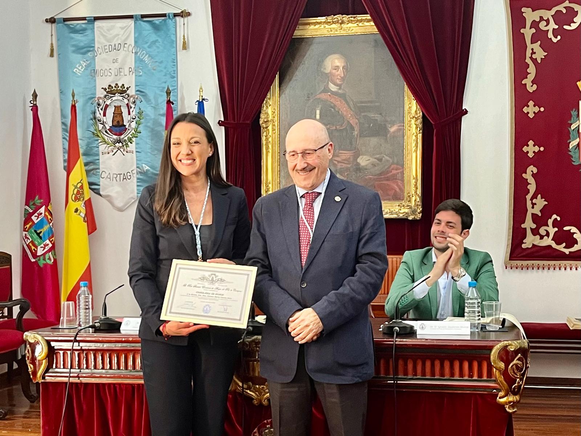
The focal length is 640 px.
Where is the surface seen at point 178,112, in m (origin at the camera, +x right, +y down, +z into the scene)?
(-1.00, -0.94, 5.73)

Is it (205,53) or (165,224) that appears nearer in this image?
(165,224)

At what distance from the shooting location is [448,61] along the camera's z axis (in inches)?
208

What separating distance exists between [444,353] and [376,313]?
2442mm

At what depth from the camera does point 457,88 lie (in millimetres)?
5297

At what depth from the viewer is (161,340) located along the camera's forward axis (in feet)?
7.68

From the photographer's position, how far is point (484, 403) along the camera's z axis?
266 cm

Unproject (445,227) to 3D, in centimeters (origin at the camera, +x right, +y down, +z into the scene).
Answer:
(82, 5, 340)

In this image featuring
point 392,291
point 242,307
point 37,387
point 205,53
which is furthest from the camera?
point 205,53

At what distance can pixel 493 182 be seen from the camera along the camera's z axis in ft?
17.6

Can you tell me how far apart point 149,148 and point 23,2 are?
1.76 m

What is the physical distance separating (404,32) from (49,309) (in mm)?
3842

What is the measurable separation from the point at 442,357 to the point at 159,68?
158 inches

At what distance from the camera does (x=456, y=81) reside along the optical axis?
17.3 feet

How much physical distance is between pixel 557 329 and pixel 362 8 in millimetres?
3066

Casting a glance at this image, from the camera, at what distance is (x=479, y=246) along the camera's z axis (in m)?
5.39

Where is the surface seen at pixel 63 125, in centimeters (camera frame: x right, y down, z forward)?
(-207, -84, 584)

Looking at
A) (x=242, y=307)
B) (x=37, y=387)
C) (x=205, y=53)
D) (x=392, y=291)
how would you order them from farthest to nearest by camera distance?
1. (x=205, y=53)
2. (x=37, y=387)
3. (x=392, y=291)
4. (x=242, y=307)

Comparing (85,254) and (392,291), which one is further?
(85,254)

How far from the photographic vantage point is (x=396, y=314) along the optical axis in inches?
118

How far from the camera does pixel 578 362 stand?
5207 millimetres

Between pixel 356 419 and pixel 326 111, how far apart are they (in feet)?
11.9

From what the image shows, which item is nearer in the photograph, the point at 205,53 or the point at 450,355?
the point at 450,355
